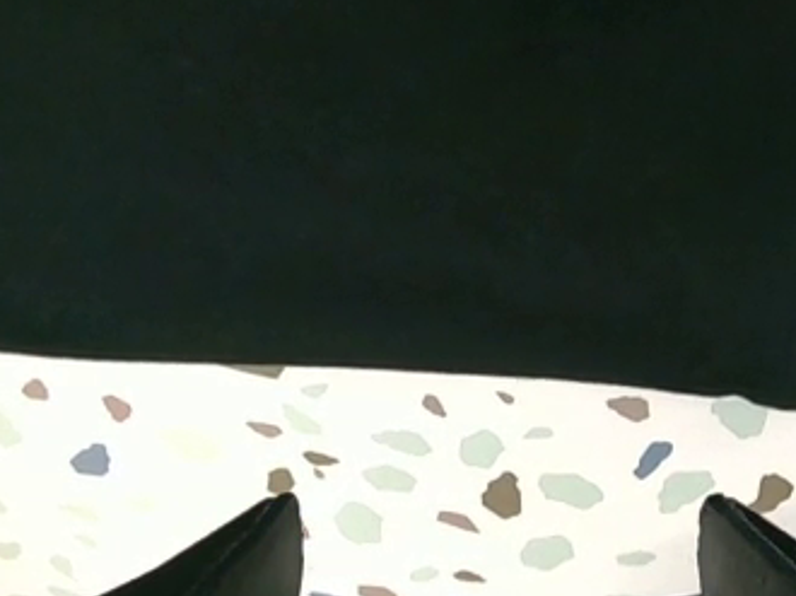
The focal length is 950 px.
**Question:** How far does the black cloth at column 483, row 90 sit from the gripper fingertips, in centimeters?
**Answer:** The black cloth at column 483, row 90 is 8.7 cm away.

